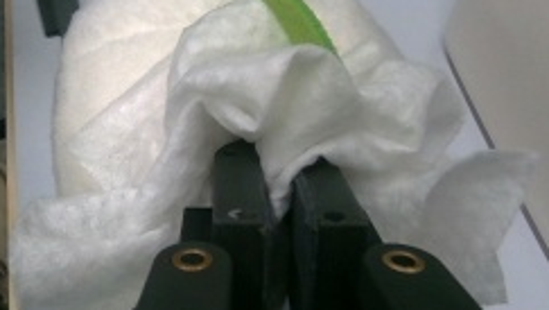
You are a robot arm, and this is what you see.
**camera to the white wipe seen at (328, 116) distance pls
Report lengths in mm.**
About 98 mm

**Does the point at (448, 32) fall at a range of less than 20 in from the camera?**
Yes

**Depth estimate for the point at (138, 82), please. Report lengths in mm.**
About 121 mm

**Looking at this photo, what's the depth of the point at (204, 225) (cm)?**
About 8.6 cm

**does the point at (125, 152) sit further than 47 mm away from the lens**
Yes

